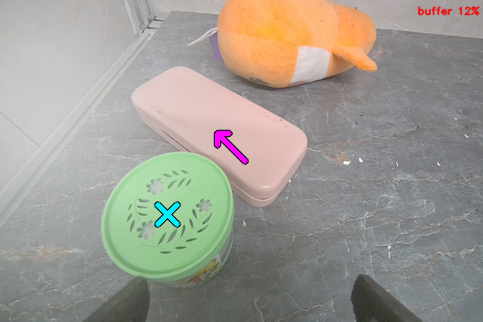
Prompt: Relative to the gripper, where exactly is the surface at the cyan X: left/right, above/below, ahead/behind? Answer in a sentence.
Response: Relative to the gripper's fingertips, the surface at the cyan X is positioned 4.4 cm left, 2.0 cm up and 2.7 cm forward.

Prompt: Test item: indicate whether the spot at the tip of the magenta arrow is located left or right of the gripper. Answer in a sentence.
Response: Relative to my fingers, the spot at the tip of the magenta arrow is on my left.

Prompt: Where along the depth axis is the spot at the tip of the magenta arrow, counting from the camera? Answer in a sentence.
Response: The distance from the camera to the spot at the tip of the magenta arrow is 17.1 cm.

